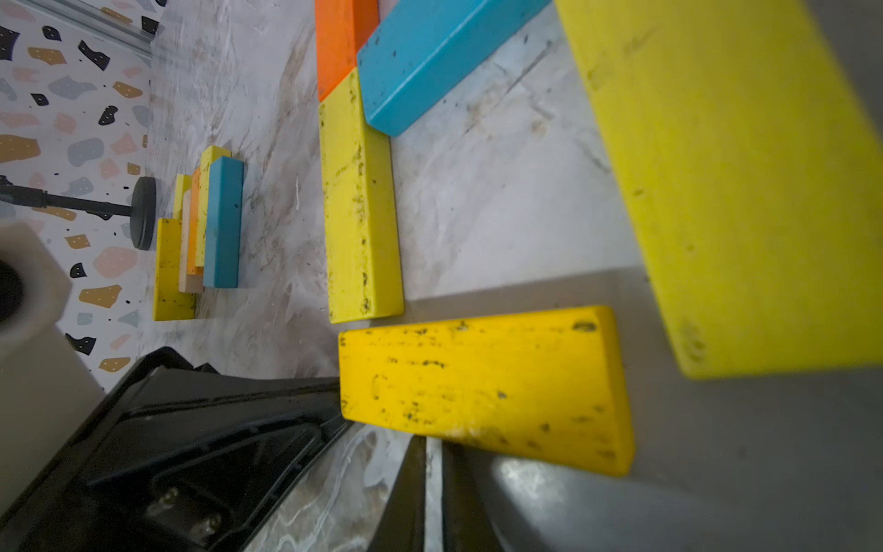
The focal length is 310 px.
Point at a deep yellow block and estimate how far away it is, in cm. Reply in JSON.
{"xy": [366, 294], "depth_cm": 10.6}
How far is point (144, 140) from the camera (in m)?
0.63
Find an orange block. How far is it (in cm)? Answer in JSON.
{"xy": [347, 20], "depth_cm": 12.3}
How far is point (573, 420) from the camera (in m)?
0.06
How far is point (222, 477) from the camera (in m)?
0.12
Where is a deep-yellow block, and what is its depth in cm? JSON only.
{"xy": [213, 152], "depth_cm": 24.3}
